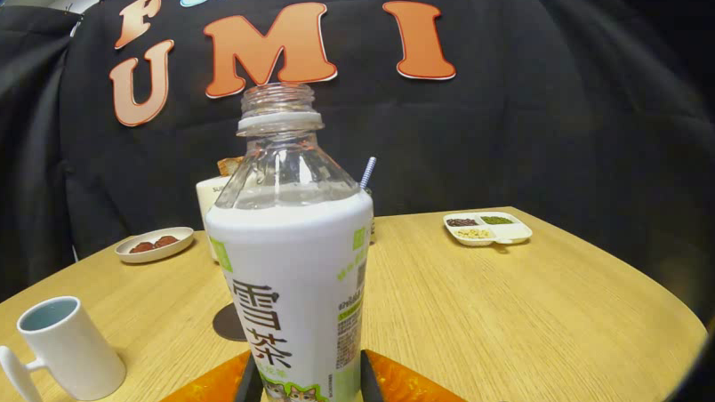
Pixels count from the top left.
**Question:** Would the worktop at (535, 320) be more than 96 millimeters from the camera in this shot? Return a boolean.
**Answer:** True

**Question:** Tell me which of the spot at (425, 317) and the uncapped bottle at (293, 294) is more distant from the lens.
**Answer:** The spot at (425, 317)

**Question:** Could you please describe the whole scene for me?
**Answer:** A bottle with a white label and no cap stands in front of the camera, between the gripper's orange fingers. Behind it is a light wooden table with a white mug, an oval dish holding brown items and a divided white tray of small foods. A black cloth backdrop with large orange letters hangs behind the table.

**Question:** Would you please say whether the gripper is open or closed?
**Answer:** The gripper appears to be closed around a bottle.

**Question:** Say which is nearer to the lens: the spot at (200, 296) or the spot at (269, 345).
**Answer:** The spot at (269, 345)

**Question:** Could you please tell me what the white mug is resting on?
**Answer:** The wooden table

